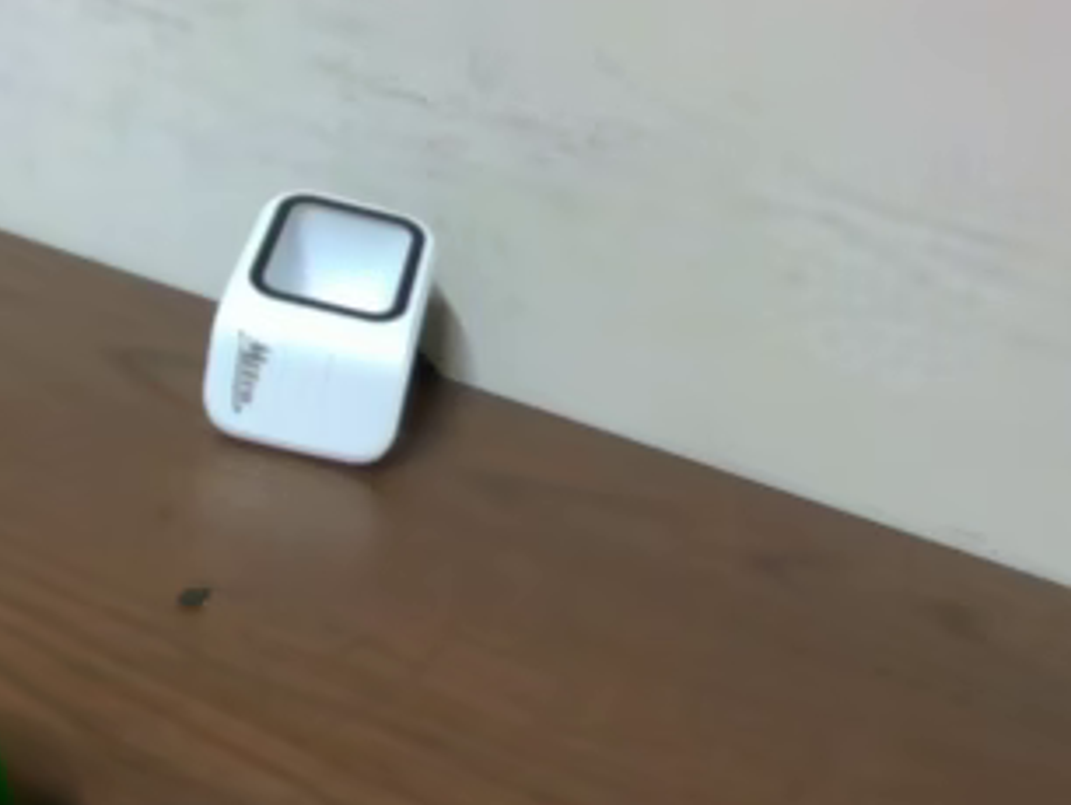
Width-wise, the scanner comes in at 9 centimetres.
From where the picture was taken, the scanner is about 47 centimetres away.
